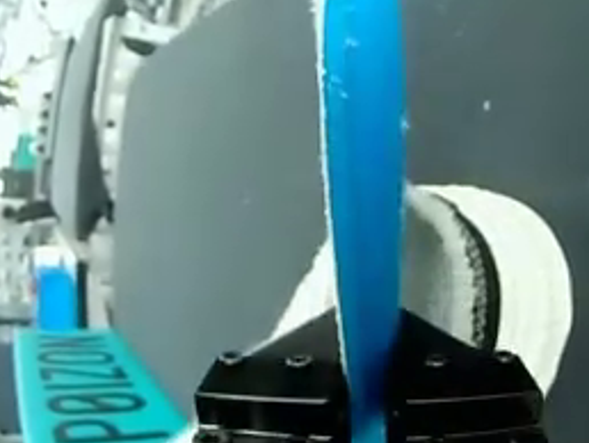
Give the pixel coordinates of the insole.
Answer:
[357, 151]

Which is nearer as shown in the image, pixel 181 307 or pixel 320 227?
pixel 320 227

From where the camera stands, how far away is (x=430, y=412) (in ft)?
0.26

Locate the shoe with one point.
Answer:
(501, 263)

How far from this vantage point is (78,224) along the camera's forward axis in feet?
3.97

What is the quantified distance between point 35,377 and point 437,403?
1.656ft

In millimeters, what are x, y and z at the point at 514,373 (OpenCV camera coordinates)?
(41, 31, 83)

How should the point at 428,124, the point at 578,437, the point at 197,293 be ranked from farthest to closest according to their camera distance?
the point at 197,293 → the point at 428,124 → the point at 578,437

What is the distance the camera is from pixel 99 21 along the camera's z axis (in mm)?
1198

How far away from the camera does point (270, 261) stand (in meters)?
0.29

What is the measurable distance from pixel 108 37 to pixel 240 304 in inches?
43.53

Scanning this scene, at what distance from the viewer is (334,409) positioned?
3.21 inches

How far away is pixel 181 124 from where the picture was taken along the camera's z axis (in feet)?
1.48

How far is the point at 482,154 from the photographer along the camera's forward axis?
16.5 centimetres

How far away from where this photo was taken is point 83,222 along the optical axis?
121.6 cm

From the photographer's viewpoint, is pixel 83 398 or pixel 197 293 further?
pixel 83 398

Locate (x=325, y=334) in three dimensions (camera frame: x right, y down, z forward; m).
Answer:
(0.006, 0.024, 0.102)

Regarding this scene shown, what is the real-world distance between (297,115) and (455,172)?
0.12 m

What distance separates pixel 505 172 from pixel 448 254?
5.7 cm
